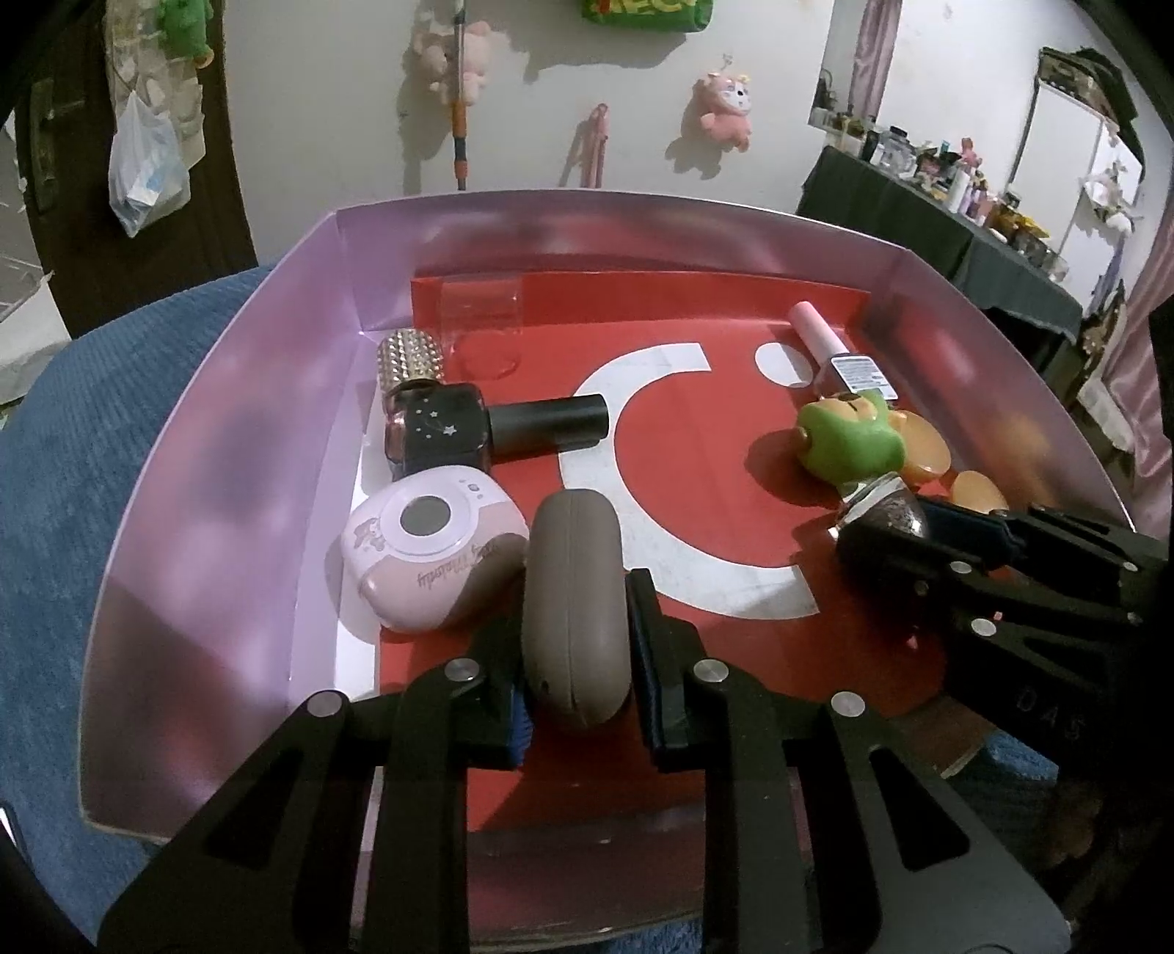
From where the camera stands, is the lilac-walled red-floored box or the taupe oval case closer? It's the taupe oval case.
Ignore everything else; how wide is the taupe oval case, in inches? Just about 0.8 inches.
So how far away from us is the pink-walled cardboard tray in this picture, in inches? Maybe 3.6 inches.
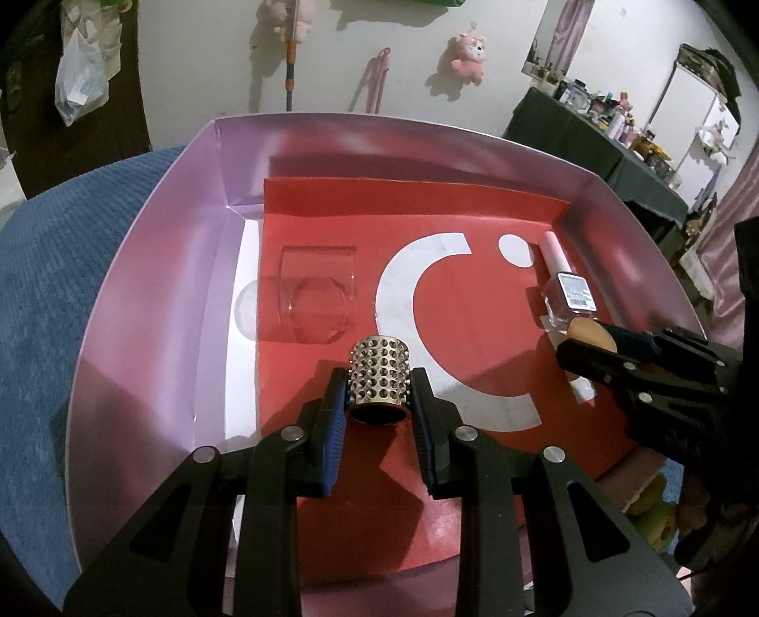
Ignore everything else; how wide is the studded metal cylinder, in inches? Just about 0.9 inches.
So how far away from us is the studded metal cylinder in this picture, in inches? Maybe 4.1 inches.
